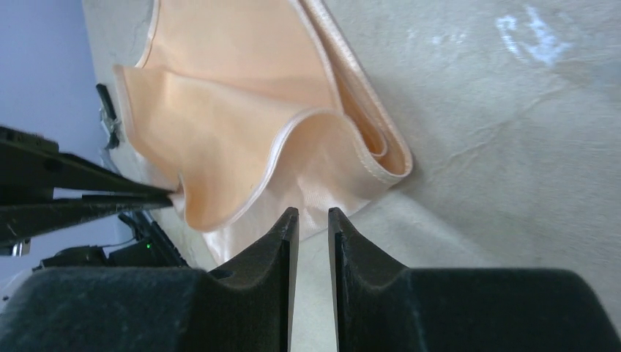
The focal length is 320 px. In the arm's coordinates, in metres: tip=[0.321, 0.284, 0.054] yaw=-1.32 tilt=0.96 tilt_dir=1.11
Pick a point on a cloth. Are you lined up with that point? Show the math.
Cloth: pixel (261, 132)
Spot straight below the gripper: (357, 196)
Offset right in the picture ≈ -0.065 m
Offset up in the picture ≈ 0.028 m
Picture right, in the arm's axes = (cos(yaw), sin(yaw)) = (cos(-1.32), sin(-1.32)) = (0.248, -0.969)
Picture up, in the arm's axes = (-sin(yaw), cos(yaw)) = (0.969, 0.248)
Move = offset right × picture right + offset up × picture up = -0.065 × (0.248, -0.969) + 0.028 × (0.969, 0.248) = (0.011, 0.070) m
Goal = tip + move = (0.321, 0.284) + (0.011, 0.070) = (0.332, 0.354) m
Distance to move = √(0.011² + 0.070²) = 0.071 m
Lined up (within 0.02 m)? 0.071 ≥ 0.02, so no
